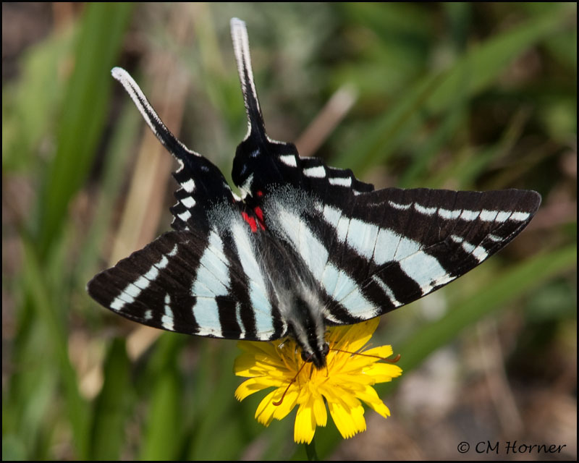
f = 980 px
The zebra swallowtail butterfly measures 6.7cm across.
In the real world, the longest dimension of the yellow flower at (318, 383) is about 2.5cm.
The photo places the zebra swallowtail butterfly at a depth of 15.4cm.
In this image, the depth of the yellow flower at (318, 383) is roughly 14.6cm.
Taking depth into account, the yellow flower at (318, 383) and the zebra swallowtail butterfly at (297, 239) are 2.3cm apart.
